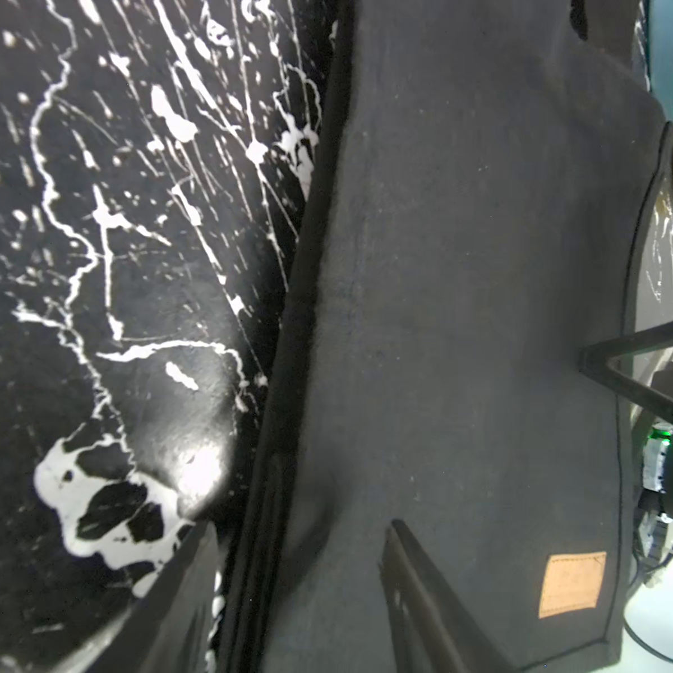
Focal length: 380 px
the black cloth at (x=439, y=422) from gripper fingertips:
6 cm
